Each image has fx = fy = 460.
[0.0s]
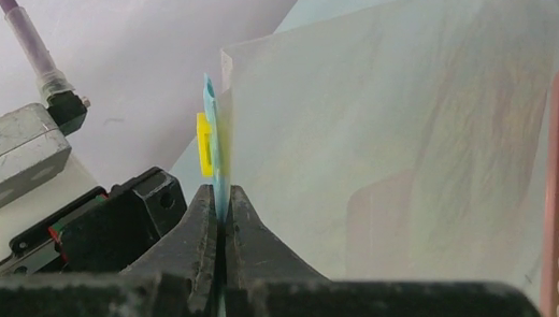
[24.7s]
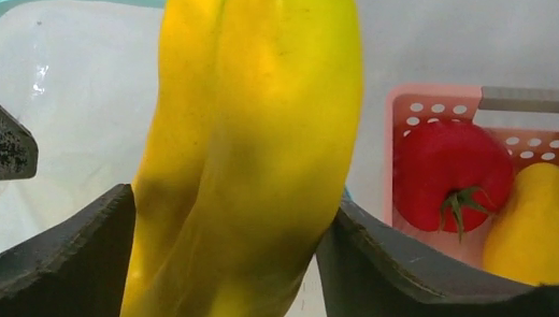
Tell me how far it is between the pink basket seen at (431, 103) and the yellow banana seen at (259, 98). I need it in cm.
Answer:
28.1 cm
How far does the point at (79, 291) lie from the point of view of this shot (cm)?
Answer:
9.0 cm
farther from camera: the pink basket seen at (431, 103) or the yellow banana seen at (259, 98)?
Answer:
the pink basket
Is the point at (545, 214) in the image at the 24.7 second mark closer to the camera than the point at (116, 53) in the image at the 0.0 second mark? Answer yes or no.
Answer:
yes
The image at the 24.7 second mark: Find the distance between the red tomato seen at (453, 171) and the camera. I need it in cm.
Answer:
32.2 cm
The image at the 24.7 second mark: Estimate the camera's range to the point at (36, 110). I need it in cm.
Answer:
46.0 cm
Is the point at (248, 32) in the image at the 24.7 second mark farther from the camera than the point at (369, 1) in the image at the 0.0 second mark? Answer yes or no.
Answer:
no
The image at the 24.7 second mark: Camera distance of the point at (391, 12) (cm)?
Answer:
50.7 cm
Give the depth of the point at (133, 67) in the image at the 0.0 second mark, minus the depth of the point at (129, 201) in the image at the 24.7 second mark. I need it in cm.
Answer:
61.5 cm
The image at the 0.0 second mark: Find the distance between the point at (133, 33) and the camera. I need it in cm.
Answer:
73.0 cm
